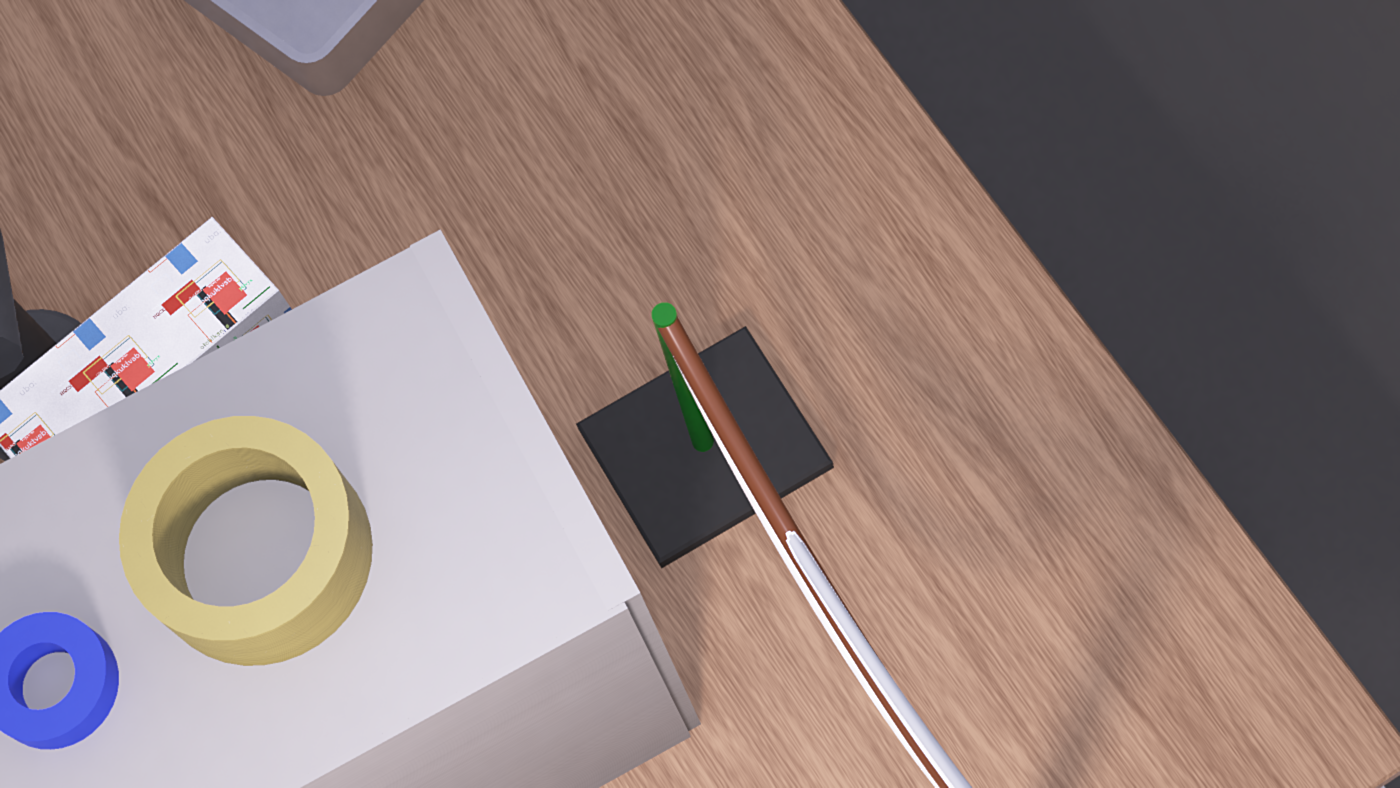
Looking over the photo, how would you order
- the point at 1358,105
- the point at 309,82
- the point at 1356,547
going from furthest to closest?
1. the point at 1356,547
2. the point at 309,82
3. the point at 1358,105

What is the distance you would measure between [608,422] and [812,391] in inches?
4.88

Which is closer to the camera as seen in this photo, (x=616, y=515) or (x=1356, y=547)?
(x=616, y=515)

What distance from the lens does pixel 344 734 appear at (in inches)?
43.40

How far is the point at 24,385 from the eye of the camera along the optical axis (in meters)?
1.26

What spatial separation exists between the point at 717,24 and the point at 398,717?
596 millimetres

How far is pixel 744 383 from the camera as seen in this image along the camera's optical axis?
1.43m

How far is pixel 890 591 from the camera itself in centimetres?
138.9

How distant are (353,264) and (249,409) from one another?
1.133 ft

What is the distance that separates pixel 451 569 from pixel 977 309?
449mm

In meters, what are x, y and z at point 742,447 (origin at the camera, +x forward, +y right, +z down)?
(1.239, 0.022, 0.028)

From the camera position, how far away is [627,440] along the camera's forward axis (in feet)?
4.67

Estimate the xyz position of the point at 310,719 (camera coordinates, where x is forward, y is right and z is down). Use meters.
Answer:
(1.106, -0.180, 0.151)

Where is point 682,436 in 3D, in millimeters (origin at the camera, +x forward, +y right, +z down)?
(1420, -10, 25)

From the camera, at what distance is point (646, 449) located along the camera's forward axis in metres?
1.42

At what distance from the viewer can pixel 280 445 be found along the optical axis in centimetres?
110.3

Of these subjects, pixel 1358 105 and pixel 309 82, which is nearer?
pixel 1358 105

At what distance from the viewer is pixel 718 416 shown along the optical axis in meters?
1.24

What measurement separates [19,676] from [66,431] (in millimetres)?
124

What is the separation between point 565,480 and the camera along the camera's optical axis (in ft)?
3.72

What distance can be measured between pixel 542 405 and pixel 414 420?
0.990 ft

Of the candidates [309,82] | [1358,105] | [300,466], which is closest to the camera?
[300,466]

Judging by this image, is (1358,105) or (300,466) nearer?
(300,466)
